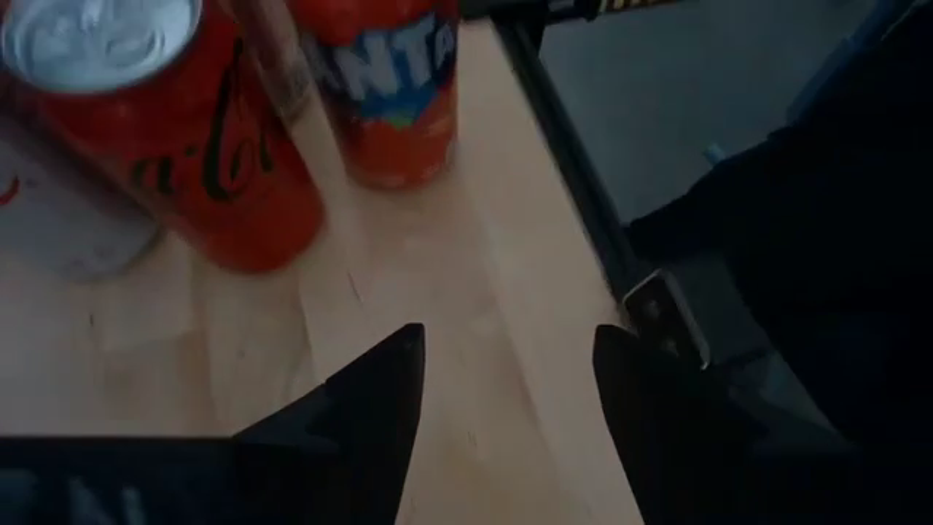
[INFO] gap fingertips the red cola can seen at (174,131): 121 mm
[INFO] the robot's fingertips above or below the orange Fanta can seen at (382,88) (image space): below
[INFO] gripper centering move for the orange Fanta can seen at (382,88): left 44 mm; up 58 mm
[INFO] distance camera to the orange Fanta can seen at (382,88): 183 mm
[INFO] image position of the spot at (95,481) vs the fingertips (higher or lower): lower
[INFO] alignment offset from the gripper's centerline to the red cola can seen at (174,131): left 100 mm; up 45 mm
